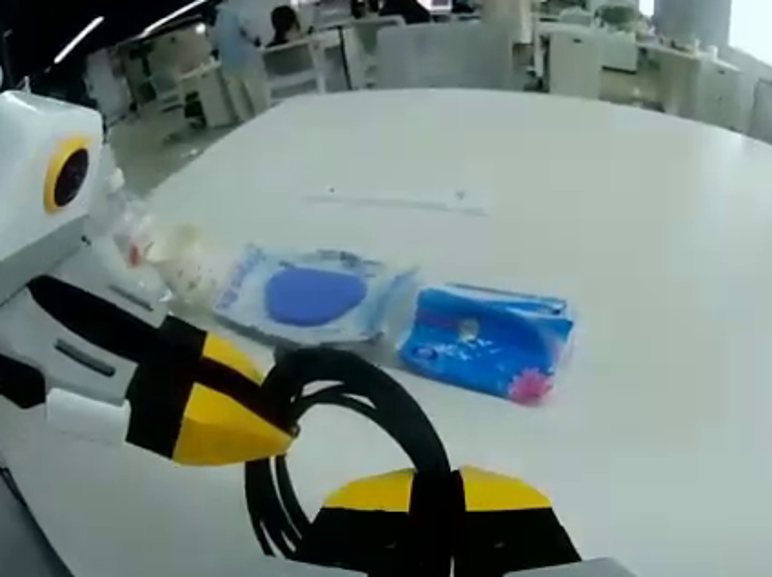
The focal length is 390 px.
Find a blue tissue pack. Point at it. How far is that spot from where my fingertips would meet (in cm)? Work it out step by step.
Where the fingertips would meet: at (460, 452), depth ≈ 12.8 cm
Blue tissue pack: at (485, 340), depth ≈ 31.7 cm
Forward = object depth - fingertip depth = 31.7 - 12.8 = 18.9 cm
Right of the fingertips ≈ 3.7 cm
Down from the fingertips ≈ -1.8 cm
Total distance = √(forward² + right² + down²) = √(18.9² + 3.7² + (-1.8)²) = 19.3 cm
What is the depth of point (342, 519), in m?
0.074
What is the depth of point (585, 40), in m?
2.269
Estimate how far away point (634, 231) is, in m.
0.423
